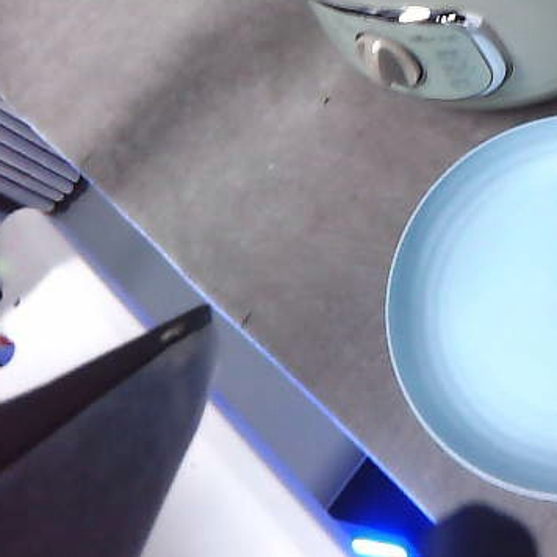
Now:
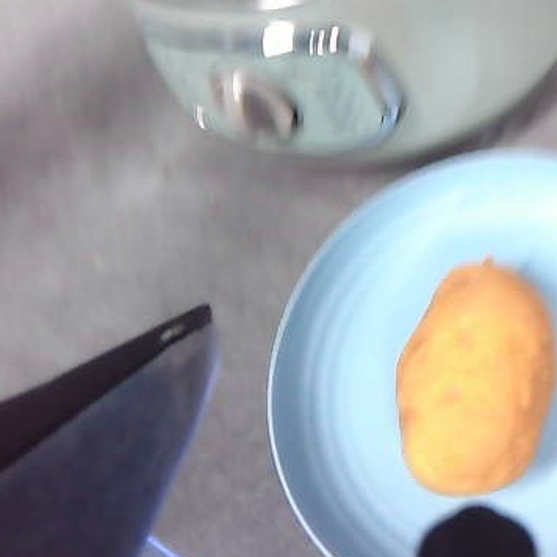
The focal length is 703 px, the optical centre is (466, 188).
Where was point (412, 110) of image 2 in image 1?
[518, 70]
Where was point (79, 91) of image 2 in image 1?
[260, 21]
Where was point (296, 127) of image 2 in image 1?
[421, 78]
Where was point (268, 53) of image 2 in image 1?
[402, 20]
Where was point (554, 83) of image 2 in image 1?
out of view
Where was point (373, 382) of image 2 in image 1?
[468, 291]
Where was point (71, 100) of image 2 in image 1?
[254, 29]
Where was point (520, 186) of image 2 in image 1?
out of view
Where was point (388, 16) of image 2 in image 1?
out of view
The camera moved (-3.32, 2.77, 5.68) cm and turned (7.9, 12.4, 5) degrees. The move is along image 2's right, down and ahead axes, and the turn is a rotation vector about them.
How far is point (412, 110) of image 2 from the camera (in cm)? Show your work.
In image 1: (518, 70)
Lens distortion: small
Corrected for the turn = (518, 70) rotated by (-7.9, -12.4, -5) degrees = (359, 170)
Parallax in y = 170 - 110 = 60 px
Pixels from centre = 170 - 188 = -18 px
Depth = (focal length · move down - pixels from centre · move ahead) / parallax = (703 · 2.77 - (-18) · 5.68) / 60 = (1947.31 - (-102.24)) / 60 = 2049.55 / 60 = 34.2 cm
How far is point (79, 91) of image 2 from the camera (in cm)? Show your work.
In image 1: (260, 21)
Lens distortion: small
Corrected for the turn = (260, 21) rotated by (-7.9, -12.4, -5) degrees = (77, 137)
Parallax in y = 137 - 91 = 46 px
Pixels from centre = 137 - 188 = -51 px
Depth = (focal length · move down - pixels from centre · move ahead) / parallax = (703 · 2.77 - (-51) · 5.68) / 46 = (1947.31 - (-289.68)) / 46 = 2236.99 / 46 = 48.6 cm
